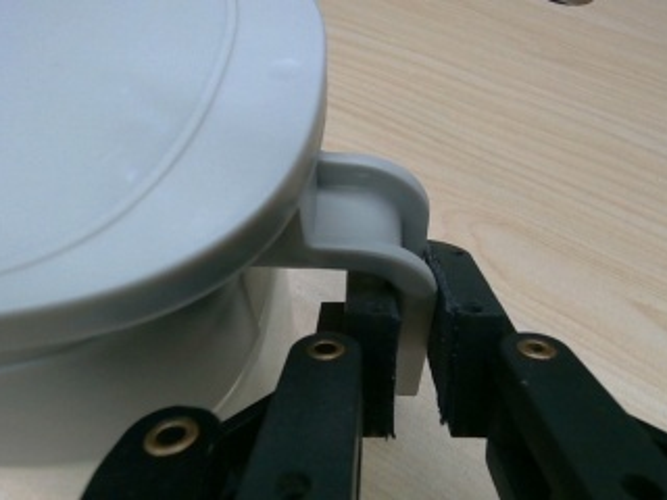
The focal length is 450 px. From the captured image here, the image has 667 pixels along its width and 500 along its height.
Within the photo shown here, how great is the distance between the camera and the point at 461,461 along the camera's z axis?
137 millimetres

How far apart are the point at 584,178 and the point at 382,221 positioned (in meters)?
0.17

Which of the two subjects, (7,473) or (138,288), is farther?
(7,473)

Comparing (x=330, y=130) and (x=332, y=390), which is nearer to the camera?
(x=332, y=390)

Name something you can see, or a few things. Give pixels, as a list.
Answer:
- white container (92, 188)

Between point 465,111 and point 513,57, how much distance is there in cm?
6.9

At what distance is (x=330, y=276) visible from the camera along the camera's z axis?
0.18 meters

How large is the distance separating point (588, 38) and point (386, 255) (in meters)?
0.30

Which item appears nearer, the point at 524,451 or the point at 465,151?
the point at 524,451

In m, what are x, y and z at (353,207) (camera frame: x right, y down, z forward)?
(0.004, -0.009, 0.091)

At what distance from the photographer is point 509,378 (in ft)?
0.21

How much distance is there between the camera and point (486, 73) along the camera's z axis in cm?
26.1

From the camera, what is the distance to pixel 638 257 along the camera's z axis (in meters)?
0.18

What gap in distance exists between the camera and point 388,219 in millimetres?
92

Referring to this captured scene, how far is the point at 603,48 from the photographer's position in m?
0.28

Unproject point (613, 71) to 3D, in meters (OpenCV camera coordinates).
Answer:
(0.173, -0.110, 0.266)

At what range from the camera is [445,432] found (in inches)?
5.60

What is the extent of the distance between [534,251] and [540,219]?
18mm
